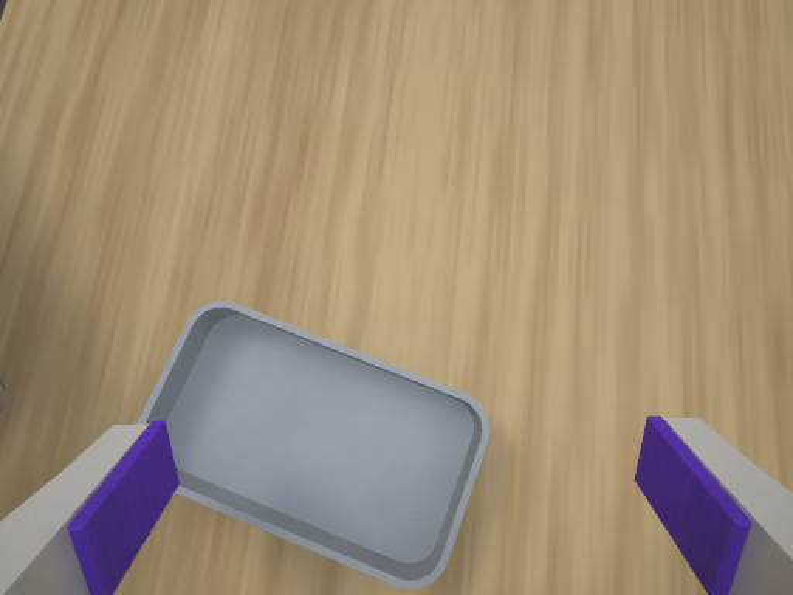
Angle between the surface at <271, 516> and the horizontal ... 88 deg
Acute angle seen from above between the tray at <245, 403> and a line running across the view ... 21 deg
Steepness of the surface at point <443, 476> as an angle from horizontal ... 0 deg
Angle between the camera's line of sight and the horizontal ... 78 deg
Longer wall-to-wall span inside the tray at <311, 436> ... 7.1 centimetres
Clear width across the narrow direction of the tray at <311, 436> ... 4.0 centimetres
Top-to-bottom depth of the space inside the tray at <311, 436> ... 1.1 centimetres
